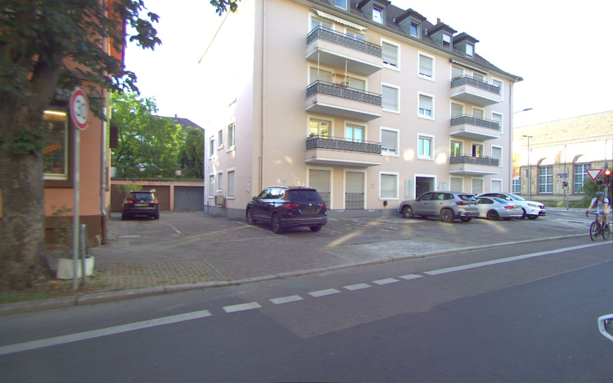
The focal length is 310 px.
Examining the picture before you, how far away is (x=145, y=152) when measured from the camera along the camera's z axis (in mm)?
36325

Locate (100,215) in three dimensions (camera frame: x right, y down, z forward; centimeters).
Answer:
(-547, 54, 825)

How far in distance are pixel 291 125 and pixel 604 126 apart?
54.5 m

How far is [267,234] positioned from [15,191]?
6756 millimetres

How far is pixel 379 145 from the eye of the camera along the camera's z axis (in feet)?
64.6

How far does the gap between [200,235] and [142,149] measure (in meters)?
31.3

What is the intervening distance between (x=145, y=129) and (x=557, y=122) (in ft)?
216

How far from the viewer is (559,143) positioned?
50.1 meters

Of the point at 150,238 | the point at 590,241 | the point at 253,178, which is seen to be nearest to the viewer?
the point at 150,238

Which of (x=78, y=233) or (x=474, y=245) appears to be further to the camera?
(x=474, y=245)

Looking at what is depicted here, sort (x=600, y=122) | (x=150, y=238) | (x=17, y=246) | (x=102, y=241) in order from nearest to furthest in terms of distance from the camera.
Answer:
(x=17, y=246), (x=102, y=241), (x=150, y=238), (x=600, y=122)

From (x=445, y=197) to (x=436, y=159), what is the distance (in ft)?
21.7

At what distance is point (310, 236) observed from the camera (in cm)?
1040

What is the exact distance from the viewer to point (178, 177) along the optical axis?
2611 centimetres

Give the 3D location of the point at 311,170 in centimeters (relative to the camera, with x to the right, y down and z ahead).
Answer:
(12, -123, 1710)

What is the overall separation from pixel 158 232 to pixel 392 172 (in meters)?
14.5

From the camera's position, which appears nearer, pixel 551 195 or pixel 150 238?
pixel 150 238

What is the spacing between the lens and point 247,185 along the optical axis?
50.7ft

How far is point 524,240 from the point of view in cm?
1115

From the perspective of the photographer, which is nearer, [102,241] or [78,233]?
[78,233]

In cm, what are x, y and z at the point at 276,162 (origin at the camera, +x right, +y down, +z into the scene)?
(-166, -152, 1592)

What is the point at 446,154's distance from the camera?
2292cm

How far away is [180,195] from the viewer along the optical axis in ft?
86.6
